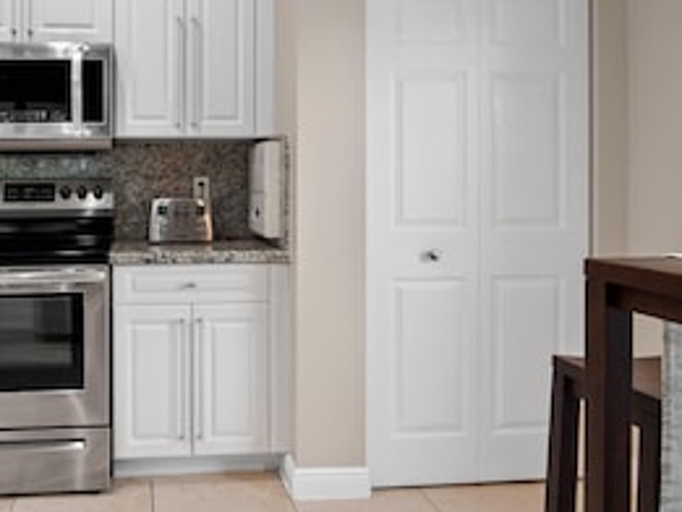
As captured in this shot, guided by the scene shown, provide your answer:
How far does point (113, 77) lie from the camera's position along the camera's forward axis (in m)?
3.09

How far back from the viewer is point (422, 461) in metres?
3.23

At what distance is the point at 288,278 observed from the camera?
308 cm

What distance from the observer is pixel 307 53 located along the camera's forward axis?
115 inches

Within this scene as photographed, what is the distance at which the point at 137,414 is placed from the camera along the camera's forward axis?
3.02m

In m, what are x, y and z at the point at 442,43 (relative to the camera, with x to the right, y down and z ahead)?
(0.38, -0.85, 3.11)

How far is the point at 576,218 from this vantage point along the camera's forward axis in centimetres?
331

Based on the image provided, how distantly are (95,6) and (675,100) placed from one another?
7.47ft

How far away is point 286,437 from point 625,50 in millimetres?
2048

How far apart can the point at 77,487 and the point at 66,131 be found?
1.40 metres

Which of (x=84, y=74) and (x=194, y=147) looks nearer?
(x=84, y=74)

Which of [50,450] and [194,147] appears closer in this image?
[50,450]

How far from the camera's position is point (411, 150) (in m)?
3.11

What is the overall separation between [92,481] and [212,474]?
51 cm

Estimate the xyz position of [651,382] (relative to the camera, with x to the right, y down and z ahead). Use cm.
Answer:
(65, 27, 184)

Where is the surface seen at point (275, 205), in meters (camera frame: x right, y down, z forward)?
(-0.28, -0.21, 3.13)

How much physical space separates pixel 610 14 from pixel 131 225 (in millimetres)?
2207

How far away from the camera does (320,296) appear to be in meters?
3.00

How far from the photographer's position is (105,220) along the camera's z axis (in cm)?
331

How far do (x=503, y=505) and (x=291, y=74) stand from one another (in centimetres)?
182
